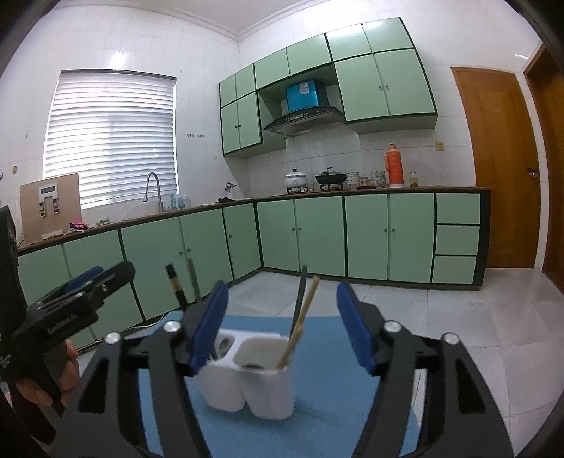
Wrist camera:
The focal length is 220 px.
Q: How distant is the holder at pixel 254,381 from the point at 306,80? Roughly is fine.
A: 2.4 m
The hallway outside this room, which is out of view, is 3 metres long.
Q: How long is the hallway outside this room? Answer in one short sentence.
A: The hallway is 3 metres long.
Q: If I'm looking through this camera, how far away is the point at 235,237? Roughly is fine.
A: 2.0 m
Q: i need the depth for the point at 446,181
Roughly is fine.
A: 1.5 m
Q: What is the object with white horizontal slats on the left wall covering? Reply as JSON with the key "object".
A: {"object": "window"}
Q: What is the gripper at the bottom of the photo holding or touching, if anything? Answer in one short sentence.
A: The gripper at the bottom isn't holding anything.
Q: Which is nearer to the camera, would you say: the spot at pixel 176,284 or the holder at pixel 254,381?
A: the holder
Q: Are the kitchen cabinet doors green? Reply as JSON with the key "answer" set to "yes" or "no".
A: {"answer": "yes"}
